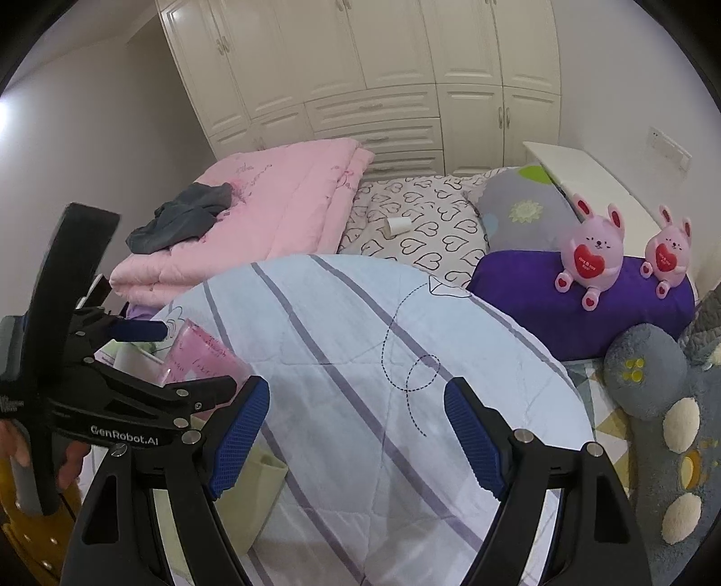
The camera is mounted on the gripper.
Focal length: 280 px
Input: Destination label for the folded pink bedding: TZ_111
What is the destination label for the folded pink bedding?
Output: TZ_111
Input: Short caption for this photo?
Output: A gripper over bedding in a bedroom
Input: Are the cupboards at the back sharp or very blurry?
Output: Fairly sharp
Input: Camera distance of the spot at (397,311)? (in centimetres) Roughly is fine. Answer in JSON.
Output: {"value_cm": 23}
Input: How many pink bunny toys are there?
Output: Two
